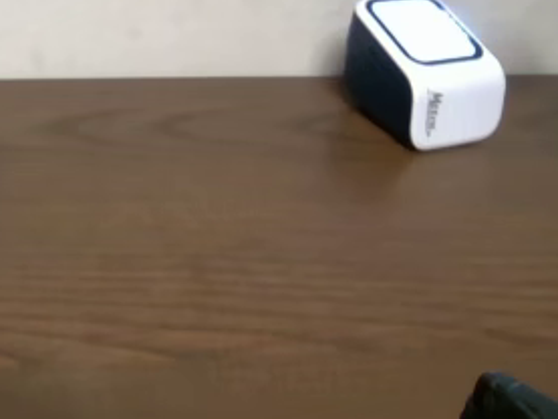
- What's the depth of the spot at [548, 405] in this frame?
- 0.089 meters.
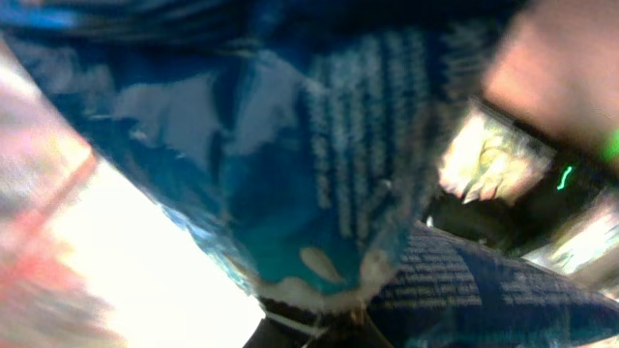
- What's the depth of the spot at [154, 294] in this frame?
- 1.087 meters.
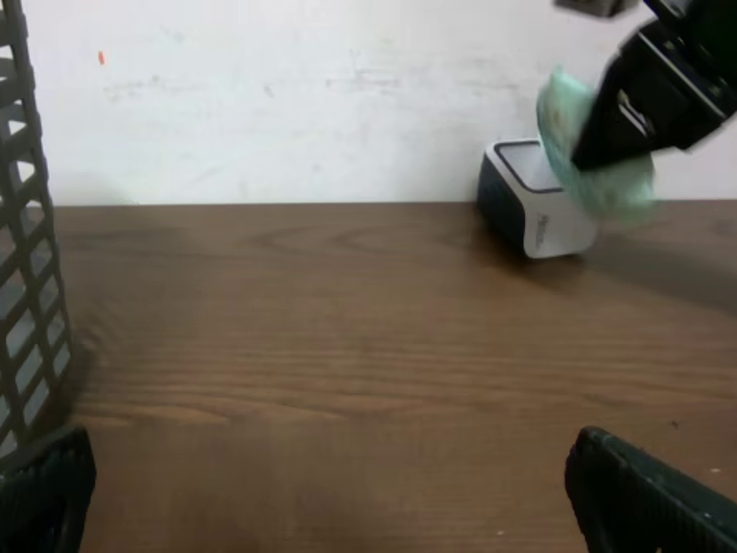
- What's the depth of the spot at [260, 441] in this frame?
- 0.306 meters.
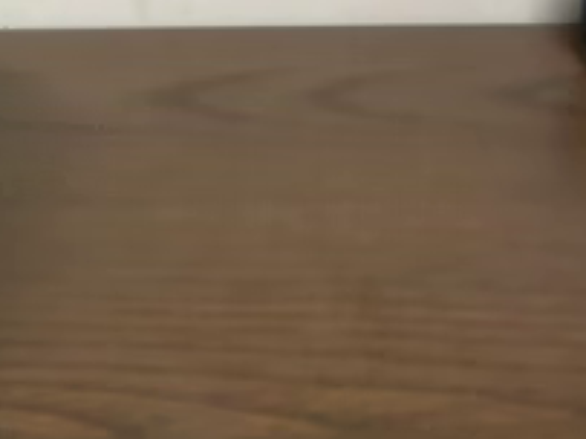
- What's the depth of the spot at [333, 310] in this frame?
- 0.384 meters.
